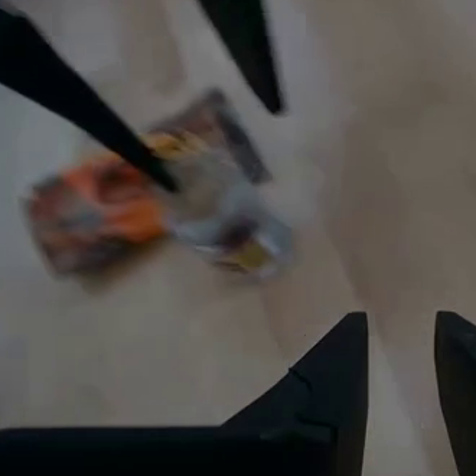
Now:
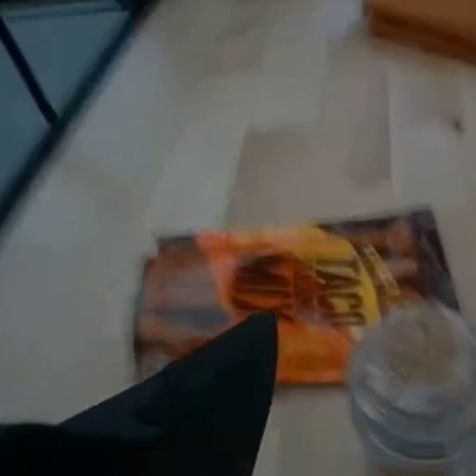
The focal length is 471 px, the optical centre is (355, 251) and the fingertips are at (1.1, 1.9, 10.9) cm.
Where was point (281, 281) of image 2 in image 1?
[130, 177]
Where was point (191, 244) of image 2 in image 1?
[57, 180]
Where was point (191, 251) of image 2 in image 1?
[59, 184]
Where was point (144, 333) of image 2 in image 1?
[52, 244]
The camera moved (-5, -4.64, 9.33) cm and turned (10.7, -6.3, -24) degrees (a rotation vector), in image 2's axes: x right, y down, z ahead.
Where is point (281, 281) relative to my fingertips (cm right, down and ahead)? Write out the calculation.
Same point in image 1: (130, 177)
Lens distortion: small
Corrected for the turn = (130, 177) rotated by (-10.7, 6.3, 24) degrees = (222, 195)
Shift in y = 195 - 281 = -86 px
Pixels from centre = 195 - 251 = -56 px
Depth = (focal length · move down - pixels from centre · move ahead) / shift = (471 · (-4.64) - (-56) · 9.33) / (-86) = (-2185.44 - (-522.48)) / (-86) = -1662.96 / (-86) = 19.3 cm
Right of the camera = (x - centre x) · depth / focal length = (281 - 355) · 19.3 / 471 = -3.0 cm
Down from the camera = (y - centre y) · depth / focal length = (281 - 251) · 19.3 / 471 = 1.2 cm
From the fingertips = (right, down, depth) - fingertips = (-3.0, 1.2, 19.3) - (1.1, 1.9, 10.9) = (-4.1, -0.7, 8.4) cm
Between the fingers? no
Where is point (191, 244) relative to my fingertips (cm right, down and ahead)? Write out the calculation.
Same point in image 1: (57, 180)
Lens distortion: small
Corrected for the turn = (57, 180) rotated by (-10.7, 6.3, 24) degrees = (163, 173)
Shift in y = 173 - 244 = -71 px
Pixels from centre = 173 - 251 = -78 px
Depth = (focal length · move down - pixels from centre · move ahead) / shift = (471 · (-4.64) - (-78) · 9.33) / (-71) = (-2185.44 - (-727.74)) / (-71) = -1457.7 / (-71) = 20.5 cm
Right of the camera = (x - centre x) · depth / focal length = (191 - 355) · 20.5 / 471 = -7.1 cm
Down from the camera = (y - centre y) · depth / focal length = (244 - 251) · 20.5 / 471 = -0.3 cm
From the fingertips = (right, down, depth) - fingertips = (-7.1, -0.3, 20.5) - (1.1, 1.9, 10.9) = (-8.2, -2.2, 9.6) cm
Between the fingers? no
